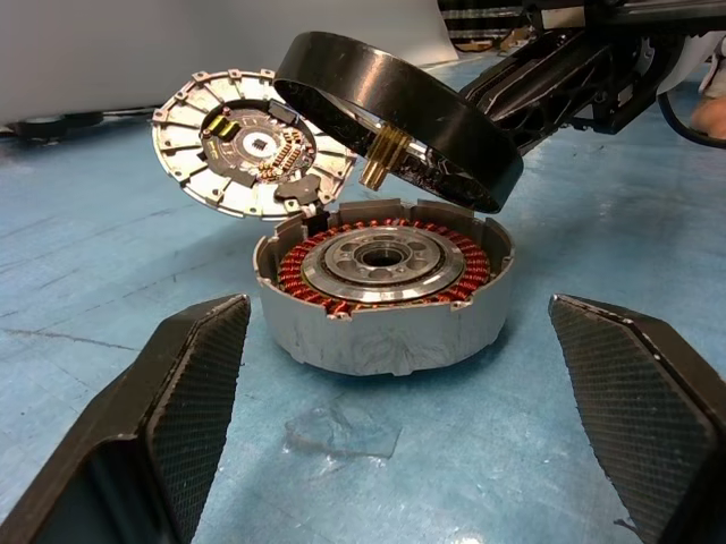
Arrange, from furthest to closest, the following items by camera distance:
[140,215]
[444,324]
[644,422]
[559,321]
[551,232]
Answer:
[140,215] > [551,232] > [444,324] > [559,321] > [644,422]

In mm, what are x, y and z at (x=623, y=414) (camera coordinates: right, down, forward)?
(44, 23, 74)

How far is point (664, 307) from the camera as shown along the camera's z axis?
18.0 cm

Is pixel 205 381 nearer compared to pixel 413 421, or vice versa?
pixel 205 381

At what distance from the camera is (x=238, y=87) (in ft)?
0.697

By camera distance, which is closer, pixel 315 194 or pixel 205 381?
pixel 205 381

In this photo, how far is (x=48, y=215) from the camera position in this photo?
0.987ft

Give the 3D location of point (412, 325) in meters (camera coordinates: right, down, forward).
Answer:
(0.014, 0.014, 0.128)

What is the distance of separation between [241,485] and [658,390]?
3.96 inches

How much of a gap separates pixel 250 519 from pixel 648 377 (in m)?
0.094

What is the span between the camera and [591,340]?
8.5 cm

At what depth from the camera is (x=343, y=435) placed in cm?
13.1

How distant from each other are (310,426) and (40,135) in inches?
21.77

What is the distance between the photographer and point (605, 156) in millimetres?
347

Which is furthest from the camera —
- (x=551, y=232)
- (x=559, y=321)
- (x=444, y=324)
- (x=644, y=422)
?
(x=551, y=232)

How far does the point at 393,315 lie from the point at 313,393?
42 mm

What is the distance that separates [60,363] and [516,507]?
0.529 feet

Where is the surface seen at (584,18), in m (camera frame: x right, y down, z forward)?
(0.078, -0.091, 0.156)

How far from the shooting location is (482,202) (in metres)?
0.171

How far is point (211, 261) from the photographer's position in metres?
0.228

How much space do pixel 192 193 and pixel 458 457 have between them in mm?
141

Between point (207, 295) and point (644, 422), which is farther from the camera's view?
point (207, 295)

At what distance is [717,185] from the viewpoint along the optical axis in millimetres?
288
